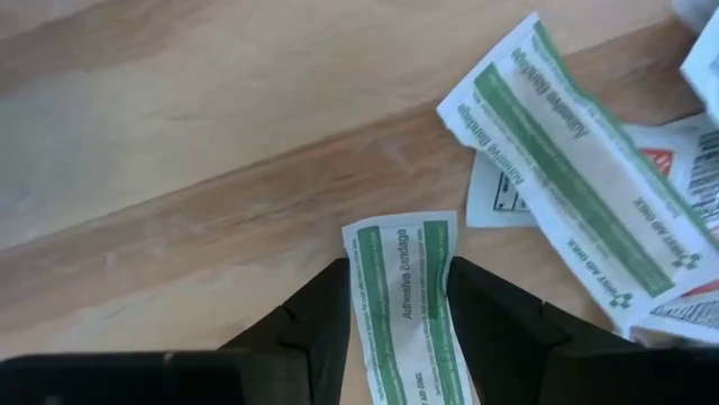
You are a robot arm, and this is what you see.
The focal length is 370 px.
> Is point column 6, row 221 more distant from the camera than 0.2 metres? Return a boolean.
False
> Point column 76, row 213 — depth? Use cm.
Around 9.6 centimetres
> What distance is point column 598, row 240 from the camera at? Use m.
Around 0.093 metres
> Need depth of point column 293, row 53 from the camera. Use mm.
Around 82 millimetres
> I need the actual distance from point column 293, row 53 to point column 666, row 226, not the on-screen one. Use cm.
Around 10.3 centimetres
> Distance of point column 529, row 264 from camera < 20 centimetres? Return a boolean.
True
